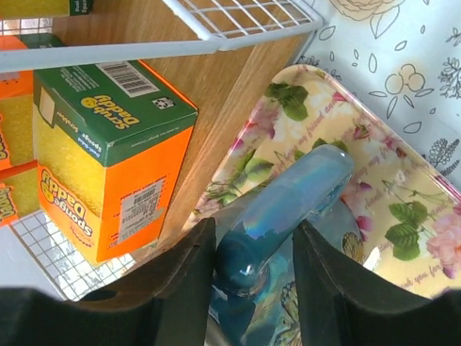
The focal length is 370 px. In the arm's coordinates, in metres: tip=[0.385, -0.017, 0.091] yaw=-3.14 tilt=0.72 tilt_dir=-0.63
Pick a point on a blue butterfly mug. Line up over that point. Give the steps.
Blue butterfly mug: at (252, 337)
Going straight down, the gripper lands at: (254, 228)
Gap right in the picture ≈ 0.017 m
Gap up in the picture ≈ -0.026 m
Picture right, in the arm's axes = (cos(yaw), sin(yaw)) = (cos(-3.14), sin(-3.14)) = (-1.000, -0.002)
Picture up, in the arm's axes = (-sin(yaw), cos(yaw)) = (0.002, -1.000)
Move = gap right × picture right + gap up × picture up = 0.017 × (-1.000, -0.002) + (-0.026) × (0.002, -1.000) = (-0.017, 0.026) m
Goal = tip + move = (0.385, -0.017) + (-0.017, 0.026) = (0.368, 0.009) m
Distance to move = √((-0.017)² + 0.026²) = 0.031 m
Already lined up (within 0.02 m)? 0.031 ≥ 0.02, so no
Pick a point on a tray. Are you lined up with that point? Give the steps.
Tray: at (428, 241)
Going straight down, the gripper lands at: (254, 228)
Gap right in the picture ≈ 0.055 m
Gap up in the picture ≈ -0.030 m
Picture right, in the arm's axes = (cos(yaw), sin(yaw)) = (cos(-3.14), sin(-3.14)) = (-1.000, -0.002)
Picture up, in the arm's axes = (-sin(yaw), cos(yaw)) = (0.002, -1.000)
Move = gap right × picture right + gap up × picture up = 0.055 × (-1.000, -0.002) + (-0.030) × (0.002, -1.000) = (-0.055, 0.030) m
Goal = tip + move = (0.385, -0.017) + (-0.055, 0.030) = (0.330, 0.013) m
Distance to move = √((-0.055)² + 0.030²) = 0.063 m
Lined up (within 0.02 m)? 0.063 ≥ 0.02, so no
